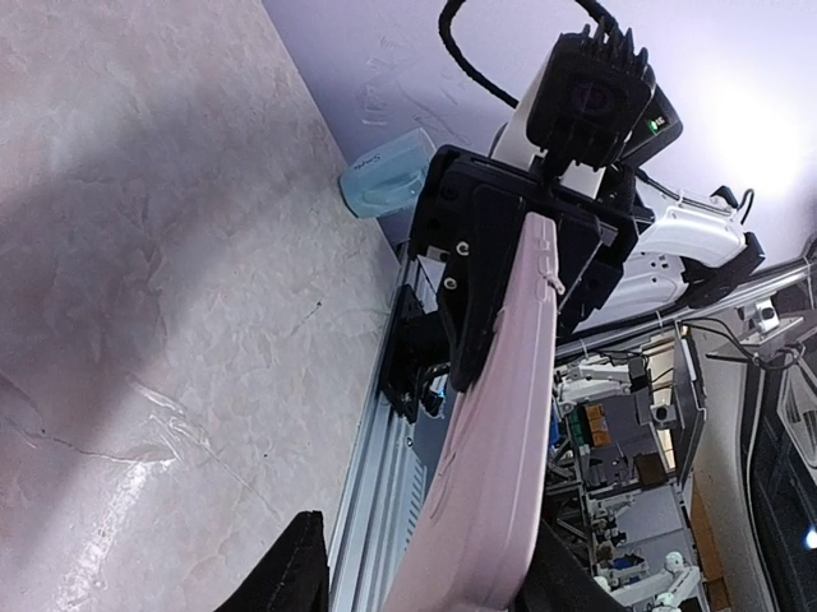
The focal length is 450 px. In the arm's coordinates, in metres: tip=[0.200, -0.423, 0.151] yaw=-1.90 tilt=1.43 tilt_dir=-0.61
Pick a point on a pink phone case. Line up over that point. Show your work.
Pink phone case: at (466, 561)
Spot straight below the gripper: (100, 543)
Offset right in the picture ≈ -0.015 m (measured parallel to the ground, though from here the point appears right of the landing spot)
Offset up in the picture ≈ -0.014 m
Picture right, in the arm's axes = (cos(yaw), sin(yaw)) = (cos(-1.90), sin(-1.90)) = (-0.323, -0.946)
Picture up, in the arm's axes = (-sin(yaw), cos(yaw)) = (0.946, -0.323)
Move = offset right × picture right + offset up × picture up = -0.015 × (-0.323, -0.946) + (-0.014) × (0.946, -0.323) = (-0.008, 0.019) m
Target = tip + move = (0.200, -0.423) + (-0.008, 0.019) = (0.192, -0.404) m
Length of the move = √((-0.008)² + 0.019²) = 0.021 m
Lined up before moving (within 0.02 m)? 0.021 ≥ 0.02, so no
